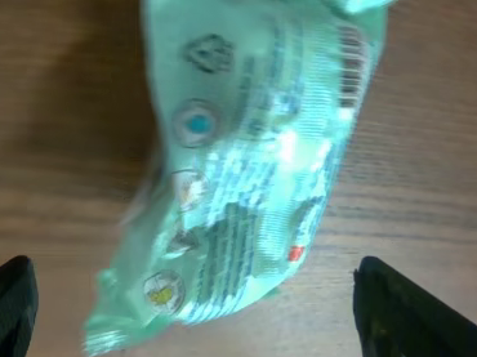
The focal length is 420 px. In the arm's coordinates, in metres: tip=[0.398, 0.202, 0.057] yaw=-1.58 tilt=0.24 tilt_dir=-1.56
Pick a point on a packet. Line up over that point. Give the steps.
Packet: at (264, 34)
Spot straight below the gripper: (169, 223)
Error right in the image ≈ 0.027 m
Error up in the image ≈ 0.049 m
Image right, in the arm's axes = (cos(yaw), sin(yaw)) = (cos(-1.58), sin(-1.58)) = (-0.009, -1.000)
Image up, in the arm's axes = (-sin(yaw), cos(yaw)) = (1.000, -0.009)
Move = error right × image right + error up × image up = 0.027 × (-0.009, -1.000) + 0.049 × (1.000, -0.009) = (0.049, -0.027) m
Target = tip + move = (0.398, 0.202) + (0.049, -0.027) = (0.447, 0.175) m
Distance to move = √(0.049² + (-0.027)²) = 0.056 m
Lined up before the move (within 0.02 m)? 0.056 ≥ 0.02, so no
